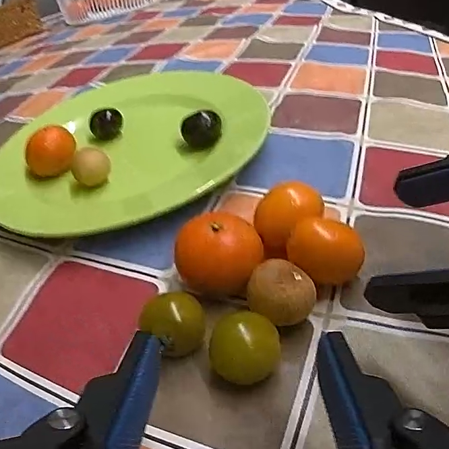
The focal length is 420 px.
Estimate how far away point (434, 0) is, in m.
2.053
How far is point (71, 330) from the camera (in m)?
0.189
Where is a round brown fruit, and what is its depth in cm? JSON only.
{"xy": [281, 290], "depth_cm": 16.4}
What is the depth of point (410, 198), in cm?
16.3
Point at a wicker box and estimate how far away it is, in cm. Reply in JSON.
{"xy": [15, 19], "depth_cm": 75.2}
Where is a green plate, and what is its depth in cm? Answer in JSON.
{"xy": [158, 174], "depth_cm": 27.0}
